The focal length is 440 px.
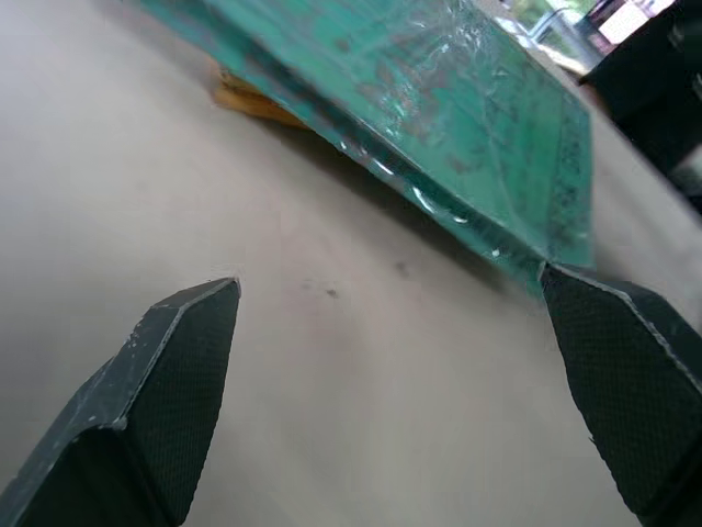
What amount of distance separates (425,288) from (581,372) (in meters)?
0.09

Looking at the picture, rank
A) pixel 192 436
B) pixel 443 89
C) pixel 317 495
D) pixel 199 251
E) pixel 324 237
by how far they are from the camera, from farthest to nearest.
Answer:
pixel 443 89
pixel 324 237
pixel 199 251
pixel 317 495
pixel 192 436

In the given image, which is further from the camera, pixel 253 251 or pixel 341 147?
pixel 341 147

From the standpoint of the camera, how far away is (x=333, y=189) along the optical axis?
171 mm

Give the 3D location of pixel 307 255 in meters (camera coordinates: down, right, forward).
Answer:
(-0.003, -0.015, 0.147)

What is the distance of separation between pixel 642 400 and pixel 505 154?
6.45 inches

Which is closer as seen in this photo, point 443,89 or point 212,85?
point 212,85

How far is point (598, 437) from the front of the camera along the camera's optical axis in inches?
3.01

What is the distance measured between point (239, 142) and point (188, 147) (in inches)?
0.80

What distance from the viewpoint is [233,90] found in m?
0.17

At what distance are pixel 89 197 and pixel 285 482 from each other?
90 millimetres

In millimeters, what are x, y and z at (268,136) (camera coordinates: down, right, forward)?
(-50, -32, 167)

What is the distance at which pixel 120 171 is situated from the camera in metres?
0.13

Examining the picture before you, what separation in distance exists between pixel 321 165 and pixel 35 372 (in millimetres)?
121

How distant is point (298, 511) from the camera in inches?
3.77

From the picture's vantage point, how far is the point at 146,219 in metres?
0.12

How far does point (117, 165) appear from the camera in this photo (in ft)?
0.41

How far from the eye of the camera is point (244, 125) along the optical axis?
0.16 m

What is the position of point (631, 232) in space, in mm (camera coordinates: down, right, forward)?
(-28, 237, 362)

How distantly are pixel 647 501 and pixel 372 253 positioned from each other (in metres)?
0.11

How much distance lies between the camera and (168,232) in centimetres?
12.3

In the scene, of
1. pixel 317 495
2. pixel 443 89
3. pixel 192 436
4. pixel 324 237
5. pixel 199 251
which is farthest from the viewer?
pixel 443 89

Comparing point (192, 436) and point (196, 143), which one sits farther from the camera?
point (196, 143)
